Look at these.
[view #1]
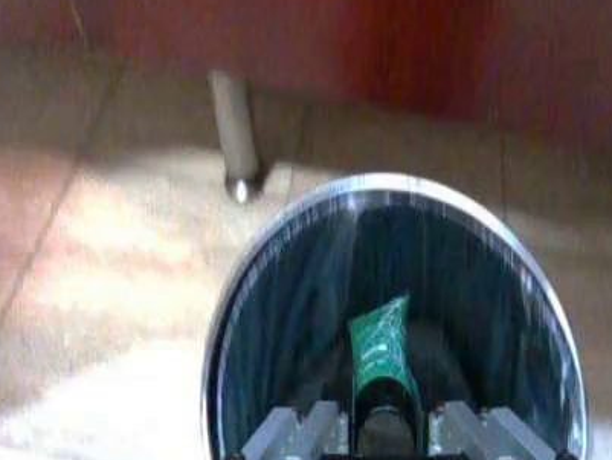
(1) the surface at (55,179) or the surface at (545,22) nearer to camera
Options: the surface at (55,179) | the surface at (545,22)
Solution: the surface at (545,22)
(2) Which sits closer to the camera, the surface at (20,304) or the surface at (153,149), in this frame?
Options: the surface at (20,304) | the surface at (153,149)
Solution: the surface at (20,304)
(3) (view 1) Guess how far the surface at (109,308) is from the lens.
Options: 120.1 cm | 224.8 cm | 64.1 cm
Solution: 64.1 cm
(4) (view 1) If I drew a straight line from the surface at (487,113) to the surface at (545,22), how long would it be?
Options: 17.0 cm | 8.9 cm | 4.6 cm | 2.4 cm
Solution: 8.9 cm
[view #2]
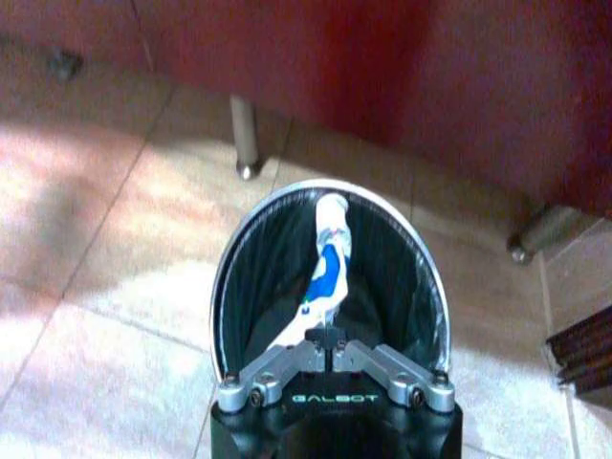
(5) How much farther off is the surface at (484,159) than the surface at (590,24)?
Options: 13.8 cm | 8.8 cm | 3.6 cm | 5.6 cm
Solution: 13.8 cm
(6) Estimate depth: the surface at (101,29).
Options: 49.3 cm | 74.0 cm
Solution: 49.3 cm
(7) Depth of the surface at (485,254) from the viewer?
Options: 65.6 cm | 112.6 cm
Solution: 65.6 cm
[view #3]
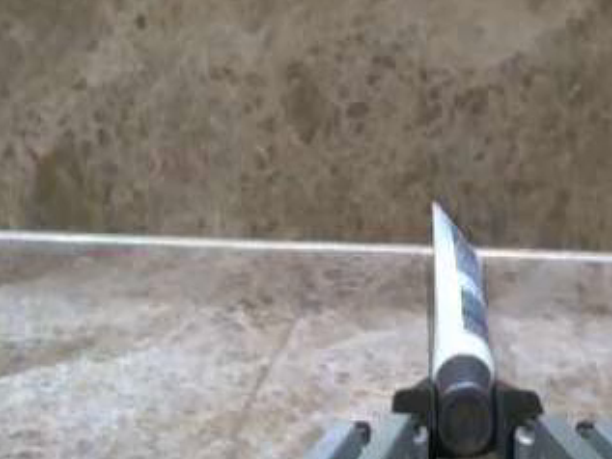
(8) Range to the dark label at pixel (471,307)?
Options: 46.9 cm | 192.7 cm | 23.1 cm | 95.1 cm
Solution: 23.1 cm
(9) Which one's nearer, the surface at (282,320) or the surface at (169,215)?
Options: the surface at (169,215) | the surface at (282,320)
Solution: the surface at (282,320)
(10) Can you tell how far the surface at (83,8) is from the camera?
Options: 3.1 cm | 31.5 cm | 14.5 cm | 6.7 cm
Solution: 31.5 cm
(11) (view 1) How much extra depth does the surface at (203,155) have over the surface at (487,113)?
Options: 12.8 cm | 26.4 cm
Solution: 26.4 cm
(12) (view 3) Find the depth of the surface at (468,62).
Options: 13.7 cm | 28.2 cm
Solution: 28.2 cm
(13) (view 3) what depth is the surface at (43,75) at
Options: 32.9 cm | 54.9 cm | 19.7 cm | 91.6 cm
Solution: 32.9 cm
